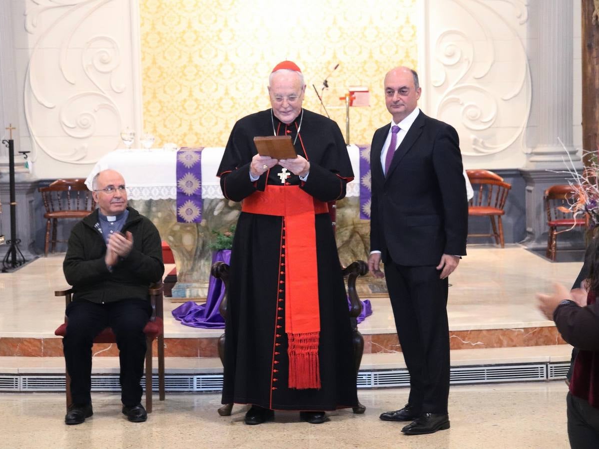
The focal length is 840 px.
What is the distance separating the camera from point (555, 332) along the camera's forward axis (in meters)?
5.71

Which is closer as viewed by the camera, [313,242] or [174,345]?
[313,242]

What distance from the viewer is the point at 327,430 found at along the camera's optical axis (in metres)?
4.38

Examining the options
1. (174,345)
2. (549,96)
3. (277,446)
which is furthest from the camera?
(549,96)

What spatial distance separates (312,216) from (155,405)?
150 centimetres

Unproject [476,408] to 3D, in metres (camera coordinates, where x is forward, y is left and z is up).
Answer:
(4.77, -1.00, -1.04)

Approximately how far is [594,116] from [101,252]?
14.9 ft

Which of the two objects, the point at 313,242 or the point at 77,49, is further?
the point at 77,49

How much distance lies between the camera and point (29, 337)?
18.3 ft

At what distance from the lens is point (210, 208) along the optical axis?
670 cm

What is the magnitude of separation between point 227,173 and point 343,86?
18.2ft

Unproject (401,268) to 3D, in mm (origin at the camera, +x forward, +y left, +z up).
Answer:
(4265, -514, -223)

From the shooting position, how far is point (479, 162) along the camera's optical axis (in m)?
9.78

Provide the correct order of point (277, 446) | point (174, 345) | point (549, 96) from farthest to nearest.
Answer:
1. point (549, 96)
2. point (174, 345)
3. point (277, 446)

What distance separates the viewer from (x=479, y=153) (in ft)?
32.1

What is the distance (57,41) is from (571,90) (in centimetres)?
581

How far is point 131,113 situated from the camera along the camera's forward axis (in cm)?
968

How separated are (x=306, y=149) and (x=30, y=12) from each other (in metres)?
6.27

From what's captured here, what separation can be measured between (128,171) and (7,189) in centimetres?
325

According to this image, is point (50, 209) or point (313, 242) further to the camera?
point (50, 209)

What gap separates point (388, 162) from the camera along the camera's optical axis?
430cm

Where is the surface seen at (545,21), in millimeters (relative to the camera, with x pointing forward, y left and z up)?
(9356, -2728, 2253)

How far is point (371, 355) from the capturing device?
5.51 metres
